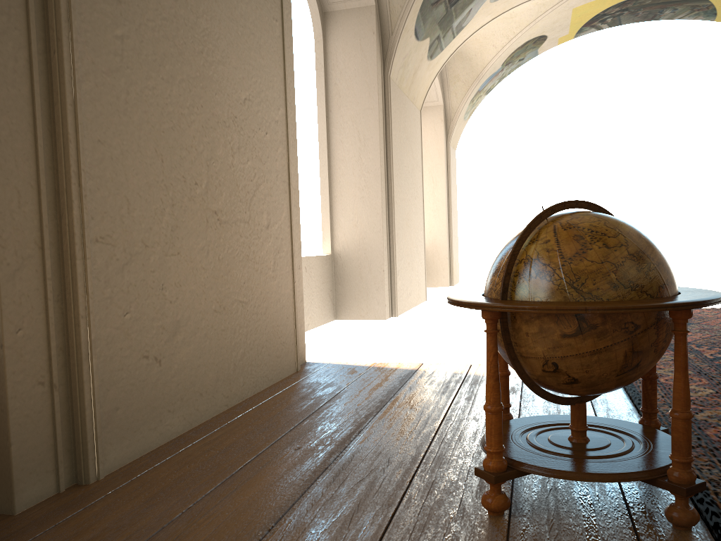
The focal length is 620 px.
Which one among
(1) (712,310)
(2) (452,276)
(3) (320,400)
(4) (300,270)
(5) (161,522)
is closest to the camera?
(5) (161,522)

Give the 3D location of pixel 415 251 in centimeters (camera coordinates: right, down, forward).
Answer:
(112, -64, 1280)

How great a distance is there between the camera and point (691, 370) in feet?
18.6

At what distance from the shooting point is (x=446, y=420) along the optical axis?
4.42 m

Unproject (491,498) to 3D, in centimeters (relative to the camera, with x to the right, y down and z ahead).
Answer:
(60, 98, 285)

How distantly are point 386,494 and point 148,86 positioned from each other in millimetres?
2908

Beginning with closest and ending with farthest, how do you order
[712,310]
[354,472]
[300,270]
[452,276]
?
[354,472] → [300,270] → [712,310] → [452,276]

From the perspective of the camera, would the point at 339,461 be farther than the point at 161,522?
Yes

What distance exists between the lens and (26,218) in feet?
10.4

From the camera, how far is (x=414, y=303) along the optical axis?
41.4 ft

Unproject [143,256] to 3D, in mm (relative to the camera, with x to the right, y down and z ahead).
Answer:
(-1371, -170, 3954)

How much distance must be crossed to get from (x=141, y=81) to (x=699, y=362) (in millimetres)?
5489

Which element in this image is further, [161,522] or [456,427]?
[456,427]

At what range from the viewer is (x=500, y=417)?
284 centimetres

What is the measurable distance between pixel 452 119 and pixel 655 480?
16.5 meters

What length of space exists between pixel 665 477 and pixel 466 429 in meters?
1.64

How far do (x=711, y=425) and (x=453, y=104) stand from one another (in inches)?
599

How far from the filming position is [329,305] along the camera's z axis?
1060 centimetres

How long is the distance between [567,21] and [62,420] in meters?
17.3

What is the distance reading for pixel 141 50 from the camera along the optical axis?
3972 millimetres

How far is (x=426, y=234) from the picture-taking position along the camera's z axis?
1825 cm

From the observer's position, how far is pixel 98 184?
140 inches

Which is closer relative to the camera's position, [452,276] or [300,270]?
[300,270]
